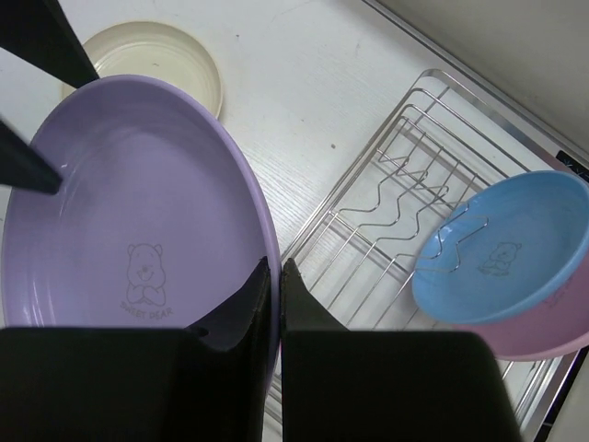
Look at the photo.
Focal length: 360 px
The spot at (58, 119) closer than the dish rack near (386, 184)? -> yes
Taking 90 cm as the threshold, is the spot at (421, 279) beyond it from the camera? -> no
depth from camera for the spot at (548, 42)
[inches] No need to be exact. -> 18 in
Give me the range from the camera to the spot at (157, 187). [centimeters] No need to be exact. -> 19 cm
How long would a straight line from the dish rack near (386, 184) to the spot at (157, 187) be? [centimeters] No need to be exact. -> 36 cm
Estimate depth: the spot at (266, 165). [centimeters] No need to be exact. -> 48 cm
